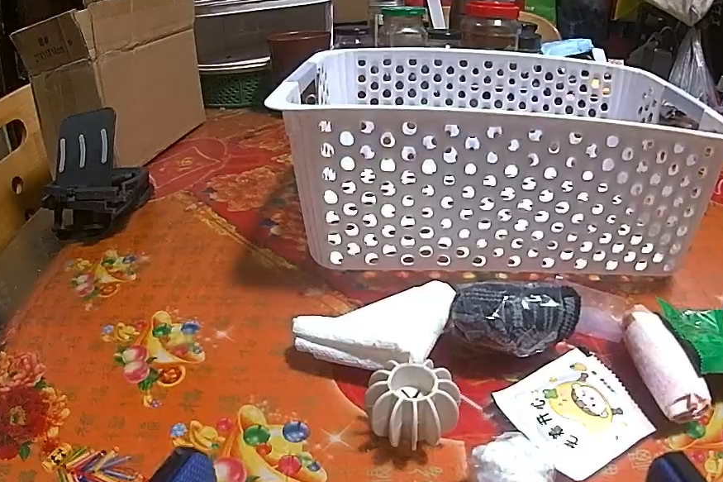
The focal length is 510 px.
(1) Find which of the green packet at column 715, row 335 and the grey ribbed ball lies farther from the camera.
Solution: green packet
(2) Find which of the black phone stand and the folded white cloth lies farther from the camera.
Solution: black phone stand
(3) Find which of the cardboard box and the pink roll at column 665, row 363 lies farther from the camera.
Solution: cardboard box
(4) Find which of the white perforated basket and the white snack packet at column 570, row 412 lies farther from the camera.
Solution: white perforated basket
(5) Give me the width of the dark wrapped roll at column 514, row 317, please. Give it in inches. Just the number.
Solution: 1.5
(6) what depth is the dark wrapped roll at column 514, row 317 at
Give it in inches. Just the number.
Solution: 10.1
